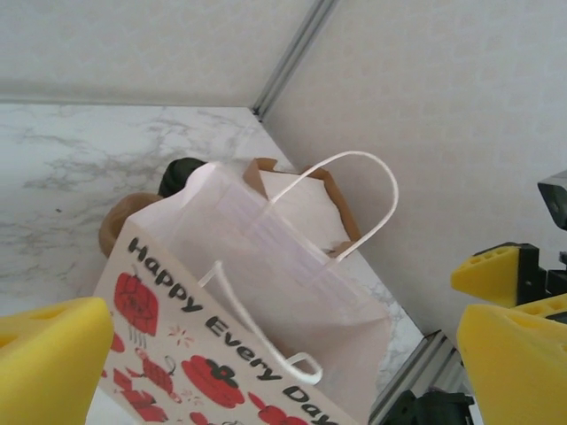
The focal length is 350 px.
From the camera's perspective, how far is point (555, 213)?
25.6 cm

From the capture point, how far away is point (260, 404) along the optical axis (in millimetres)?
257

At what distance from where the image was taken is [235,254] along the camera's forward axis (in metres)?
0.334

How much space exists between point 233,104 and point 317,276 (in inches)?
28.36

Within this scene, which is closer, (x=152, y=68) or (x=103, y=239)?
(x=103, y=239)

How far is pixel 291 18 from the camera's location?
785 millimetres

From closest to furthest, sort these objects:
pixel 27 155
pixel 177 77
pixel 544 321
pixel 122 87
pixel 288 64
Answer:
pixel 544 321 < pixel 27 155 < pixel 122 87 < pixel 177 77 < pixel 288 64

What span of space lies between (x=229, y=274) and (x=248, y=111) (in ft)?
2.152

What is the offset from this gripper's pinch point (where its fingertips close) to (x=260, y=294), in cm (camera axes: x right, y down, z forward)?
(-2.3, 5.5, 25.5)

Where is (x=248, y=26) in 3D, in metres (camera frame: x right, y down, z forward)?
(-0.072, -0.393, 0.732)

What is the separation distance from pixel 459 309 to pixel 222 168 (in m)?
0.660

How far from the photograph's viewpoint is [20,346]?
6.6cm

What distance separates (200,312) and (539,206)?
64.0cm

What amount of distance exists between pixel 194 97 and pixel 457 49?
565 millimetres

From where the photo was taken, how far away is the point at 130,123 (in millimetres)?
662

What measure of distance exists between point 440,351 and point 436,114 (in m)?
0.495

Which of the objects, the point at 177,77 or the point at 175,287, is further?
the point at 177,77

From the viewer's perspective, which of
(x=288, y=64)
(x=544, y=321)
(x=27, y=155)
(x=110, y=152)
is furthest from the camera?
(x=288, y=64)

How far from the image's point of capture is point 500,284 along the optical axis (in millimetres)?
305

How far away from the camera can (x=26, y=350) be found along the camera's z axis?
66 millimetres

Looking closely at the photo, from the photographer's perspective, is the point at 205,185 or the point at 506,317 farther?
the point at 205,185

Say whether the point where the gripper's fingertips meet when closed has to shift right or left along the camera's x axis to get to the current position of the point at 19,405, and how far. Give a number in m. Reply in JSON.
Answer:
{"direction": "left", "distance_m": 0.050}

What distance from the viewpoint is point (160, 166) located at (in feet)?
2.088

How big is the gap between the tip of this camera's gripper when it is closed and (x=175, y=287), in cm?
16.1

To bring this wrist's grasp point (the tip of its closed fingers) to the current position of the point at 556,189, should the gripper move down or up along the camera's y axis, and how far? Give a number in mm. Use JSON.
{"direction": "up", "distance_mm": 45}

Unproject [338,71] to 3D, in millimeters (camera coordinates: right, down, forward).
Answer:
(134, -331, 820)

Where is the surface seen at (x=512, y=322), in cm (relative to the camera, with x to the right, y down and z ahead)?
(5.2, 2.5, 7.7)
